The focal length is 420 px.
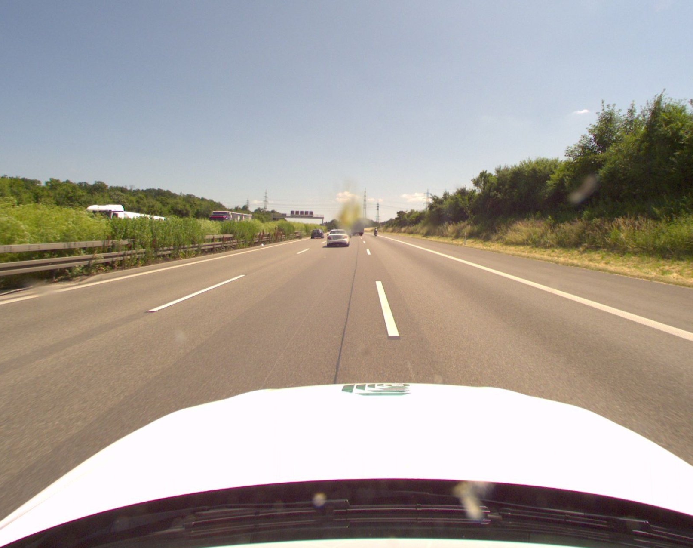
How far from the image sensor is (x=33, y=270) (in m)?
11.7

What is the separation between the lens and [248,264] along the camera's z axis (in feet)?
62.0

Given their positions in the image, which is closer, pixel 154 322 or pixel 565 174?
pixel 154 322

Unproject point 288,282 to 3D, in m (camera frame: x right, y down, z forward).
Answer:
(-1.63, 0.19, 12.17)

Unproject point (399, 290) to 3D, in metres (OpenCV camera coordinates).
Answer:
(1.31, 0.38, 10.11)

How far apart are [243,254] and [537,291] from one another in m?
20.3

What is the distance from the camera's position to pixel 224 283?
40.4 feet

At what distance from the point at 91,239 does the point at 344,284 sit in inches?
372

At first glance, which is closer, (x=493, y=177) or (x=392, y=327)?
(x=392, y=327)

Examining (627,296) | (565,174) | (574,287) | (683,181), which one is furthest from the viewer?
(565,174)

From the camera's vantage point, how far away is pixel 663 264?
559 inches

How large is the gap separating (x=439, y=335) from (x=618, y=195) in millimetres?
23010

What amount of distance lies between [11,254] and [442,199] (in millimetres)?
62512

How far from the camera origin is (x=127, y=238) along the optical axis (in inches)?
656

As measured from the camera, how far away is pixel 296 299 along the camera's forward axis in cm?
919

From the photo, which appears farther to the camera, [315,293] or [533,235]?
[533,235]

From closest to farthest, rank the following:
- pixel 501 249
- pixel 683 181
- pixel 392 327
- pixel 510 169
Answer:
pixel 392 327 → pixel 683 181 → pixel 501 249 → pixel 510 169

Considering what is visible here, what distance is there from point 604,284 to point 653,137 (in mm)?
15323

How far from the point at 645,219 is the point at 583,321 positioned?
15.1 meters

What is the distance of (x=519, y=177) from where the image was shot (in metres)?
37.0

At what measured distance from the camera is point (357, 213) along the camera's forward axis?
78.7 meters

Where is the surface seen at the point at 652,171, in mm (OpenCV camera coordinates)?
(15112, -4933, 19246)

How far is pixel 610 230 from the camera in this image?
19.5 m
